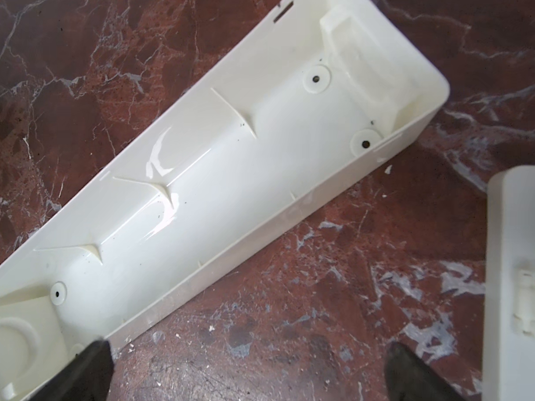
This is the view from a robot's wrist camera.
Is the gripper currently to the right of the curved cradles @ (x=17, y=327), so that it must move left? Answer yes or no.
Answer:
Yes
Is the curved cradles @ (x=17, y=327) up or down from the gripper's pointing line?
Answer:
down
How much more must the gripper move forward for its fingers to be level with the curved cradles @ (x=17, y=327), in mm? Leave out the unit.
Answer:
108
